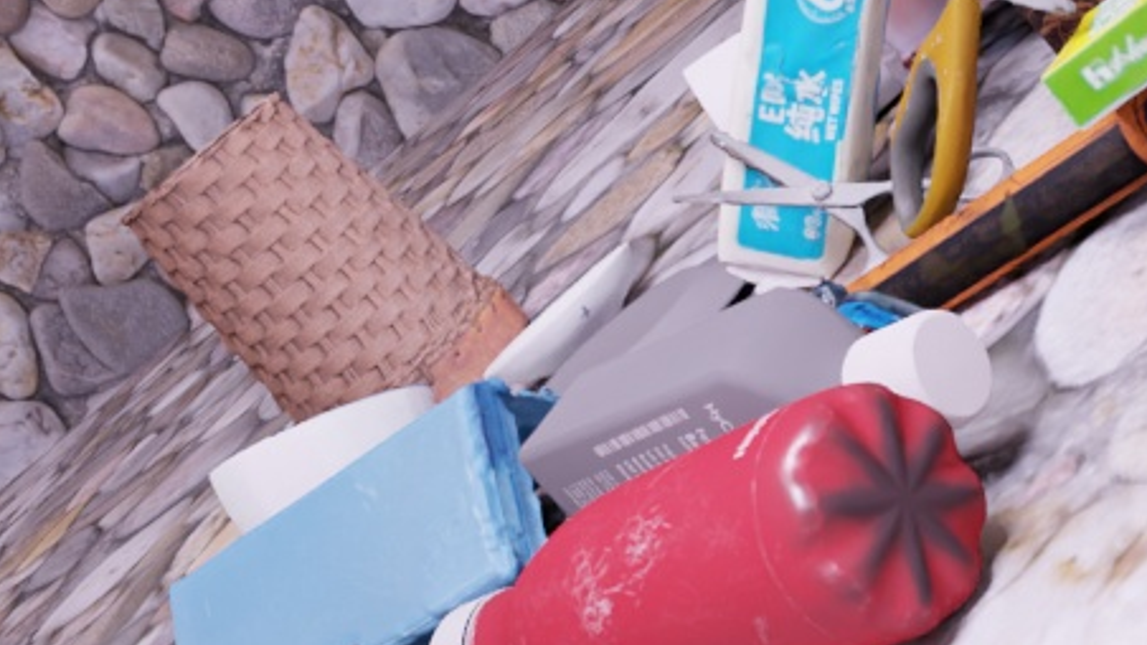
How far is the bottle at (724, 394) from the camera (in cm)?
75.5
